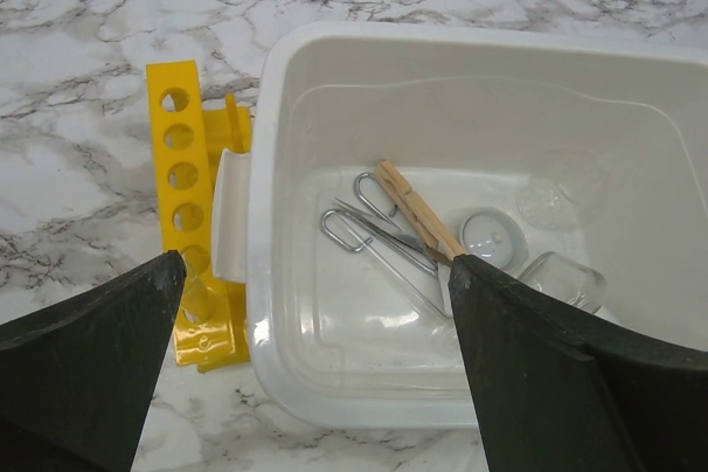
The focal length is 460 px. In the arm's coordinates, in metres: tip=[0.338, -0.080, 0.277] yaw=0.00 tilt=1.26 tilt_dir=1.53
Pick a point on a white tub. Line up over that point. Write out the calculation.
White tub: at (465, 106)
Where the gripper would land: (292, 343)
Error right in the image ≈ 0.119 m
Error up in the image ≈ 0.161 m
Image right, in the arm's axes = (cos(yaw), sin(yaw)) = (cos(0.00), sin(0.00)) = (1.000, 0.000)
Image up, in the arm's axes = (-sin(yaw), cos(yaw)) = (0.000, 1.000)
Move = error right * image right + error up * image up = 0.119 * (1.000, 0.000) + 0.161 * (0.000, 1.000) = (0.119, 0.161) m
New position = tip + move = (0.338, -0.080) + (0.119, 0.161) = (0.457, 0.081) m
Distance to move = sqrt(0.119^2 + 0.161^2) = 0.200 m
Lined up to begin with (within 0.02 m)? 0.200 >= 0.02, so no
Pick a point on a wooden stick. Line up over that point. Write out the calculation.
Wooden stick: at (431, 229)
Where the gripper would land: (292, 343)
Error right in the image ≈ 0.119 m
Error up in the image ≈ 0.098 m
Image right, in the arm's axes = (cos(yaw), sin(yaw)) = (cos(0.00), sin(0.00)) = (1.000, 0.000)
Image up, in the arm's axes = (-sin(yaw), cos(yaw)) = (0.000, 1.000)
Move = error right * image right + error up * image up = 0.119 * (1.000, 0.000) + 0.098 * (0.000, 1.000) = (0.119, 0.098) m
New position = tip + move = (0.338, -0.080) + (0.119, 0.098) = (0.457, 0.018) m
Distance to move = sqrt(0.119^2 + 0.098^2) = 0.154 m
Lined up to begin with (within 0.02 m)? 0.154 >= 0.02, so no
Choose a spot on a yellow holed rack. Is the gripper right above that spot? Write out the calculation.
Yellow holed rack: at (192, 136)
Where the gripper would land: (292, 343)
Error right in the image ≈ -0.084 m
Error up in the image ≈ 0.142 m
Image right, in the arm's axes = (cos(yaw), sin(yaw)) = (cos(0.00), sin(0.00)) = (1.000, 0.000)
Image up, in the arm's axes = (-sin(yaw), cos(yaw)) = (0.000, 1.000)
Move = error right * image right + error up * image up = -0.084 * (1.000, 0.000) + 0.142 * (0.000, 1.000) = (-0.084, 0.142) m
New position = tip + move = (0.338, -0.080) + (-0.084, 0.142) = (0.254, 0.062) m
Distance to move = sqrt((-0.084)^2 + 0.142^2) = 0.165 m
Lined up (within 0.02 m)? 0.165 >= 0.02, so no
